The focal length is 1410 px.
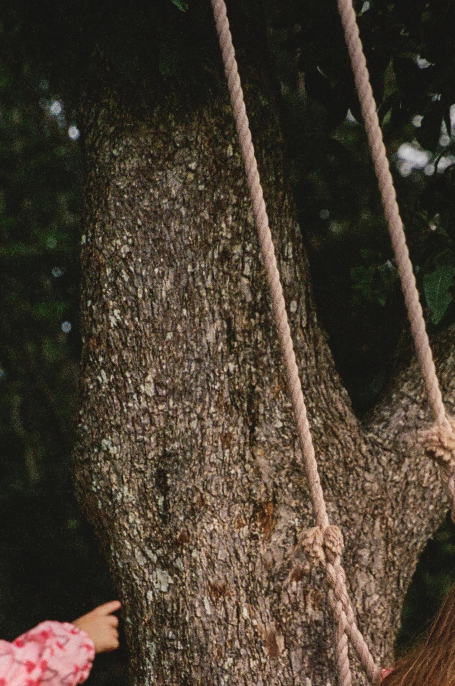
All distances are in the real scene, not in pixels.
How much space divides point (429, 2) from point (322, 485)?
189cm

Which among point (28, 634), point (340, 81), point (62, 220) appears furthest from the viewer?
point (62, 220)

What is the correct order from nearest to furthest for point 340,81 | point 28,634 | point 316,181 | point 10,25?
point 28,634 → point 340,81 → point 10,25 → point 316,181

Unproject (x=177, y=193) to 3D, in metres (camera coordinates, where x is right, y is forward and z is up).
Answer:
(-0.17, 4.75, 0.49)

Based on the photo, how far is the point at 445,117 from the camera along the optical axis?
5.44 metres

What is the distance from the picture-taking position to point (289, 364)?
4104 mm

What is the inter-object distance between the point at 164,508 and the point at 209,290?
743mm

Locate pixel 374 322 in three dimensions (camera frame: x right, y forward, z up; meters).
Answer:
(0.73, 7.01, 0.10)

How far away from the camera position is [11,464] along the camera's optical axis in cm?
1793

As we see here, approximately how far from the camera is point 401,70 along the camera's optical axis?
543cm

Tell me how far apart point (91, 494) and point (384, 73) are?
220 cm

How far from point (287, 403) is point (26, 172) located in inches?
485

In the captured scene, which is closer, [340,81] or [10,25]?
[340,81]

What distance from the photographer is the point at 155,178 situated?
4.76 m

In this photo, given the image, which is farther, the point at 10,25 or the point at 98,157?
the point at 10,25

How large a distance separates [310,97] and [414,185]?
6205mm

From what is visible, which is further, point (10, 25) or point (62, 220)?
point (62, 220)

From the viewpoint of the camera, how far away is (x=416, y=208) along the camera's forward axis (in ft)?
16.8

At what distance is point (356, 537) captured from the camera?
4.71 m

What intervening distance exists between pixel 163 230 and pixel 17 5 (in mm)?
2483

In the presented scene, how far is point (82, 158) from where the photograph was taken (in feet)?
16.2

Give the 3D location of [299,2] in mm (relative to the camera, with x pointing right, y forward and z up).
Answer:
(281, 5520, 1298)

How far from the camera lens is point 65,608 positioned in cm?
1639
